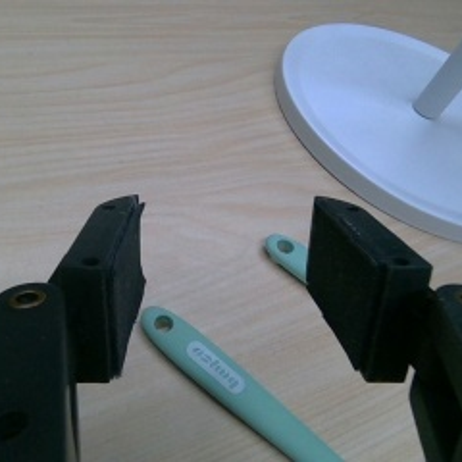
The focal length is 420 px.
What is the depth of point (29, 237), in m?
0.174
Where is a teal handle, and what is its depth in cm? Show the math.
Location: (199, 359)
Opposite edges: (226, 405), (251, 375)
Apparent size = √((251 - 226)² + (405 - 375)²) = 39 px
Real size ≈ 1.4 cm
Depth = focal length · real size / apparent size = 420 · 1.4 / 39 = 15.1 cm
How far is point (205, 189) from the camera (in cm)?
21.2
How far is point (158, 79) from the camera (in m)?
0.256
